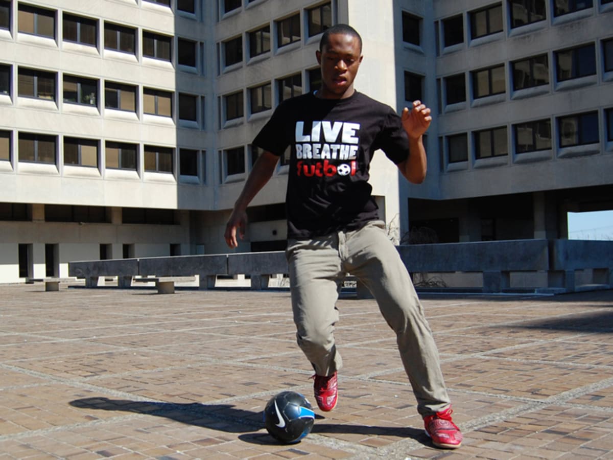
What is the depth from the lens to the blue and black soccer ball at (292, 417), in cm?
360.2
